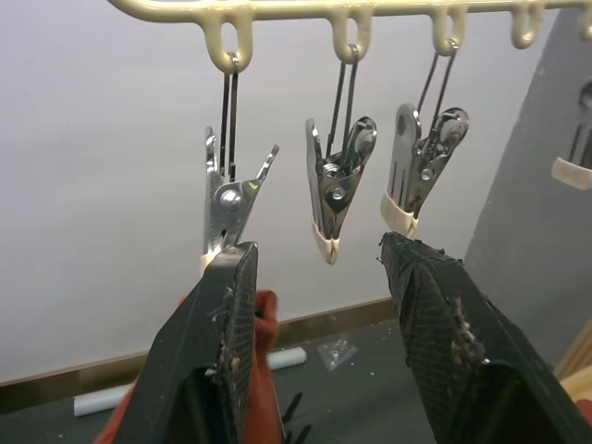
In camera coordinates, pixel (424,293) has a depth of 3 in.
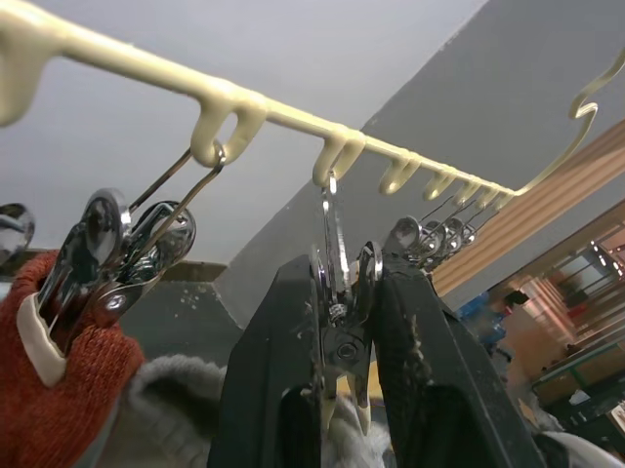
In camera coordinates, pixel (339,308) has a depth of 3 in.
